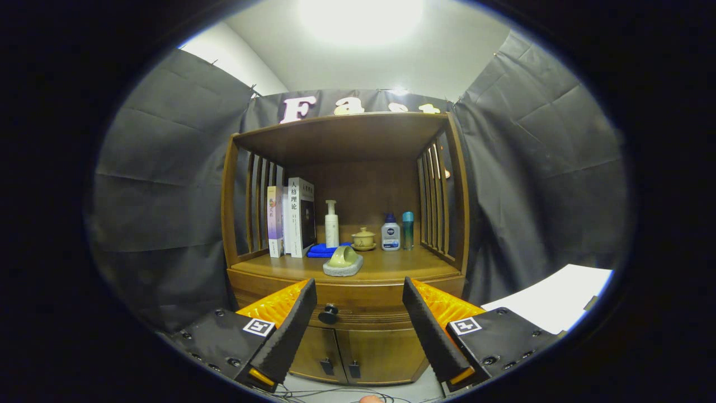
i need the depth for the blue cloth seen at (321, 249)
537 mm.
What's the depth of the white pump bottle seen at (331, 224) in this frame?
594 mm.
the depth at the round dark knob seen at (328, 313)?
280 mm.
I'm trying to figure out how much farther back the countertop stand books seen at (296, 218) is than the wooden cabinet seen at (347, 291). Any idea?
201 mm.
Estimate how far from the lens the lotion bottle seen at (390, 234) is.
592 mm.
